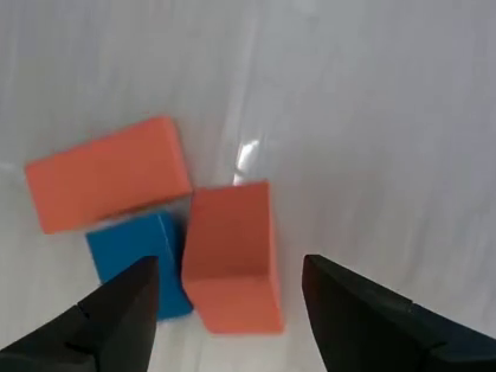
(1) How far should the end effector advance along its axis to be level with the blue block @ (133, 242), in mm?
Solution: 22 millimeters
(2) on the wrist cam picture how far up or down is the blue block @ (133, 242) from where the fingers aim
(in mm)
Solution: Up by 1 millimeter
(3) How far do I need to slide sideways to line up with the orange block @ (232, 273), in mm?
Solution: Left by 2 millimeters
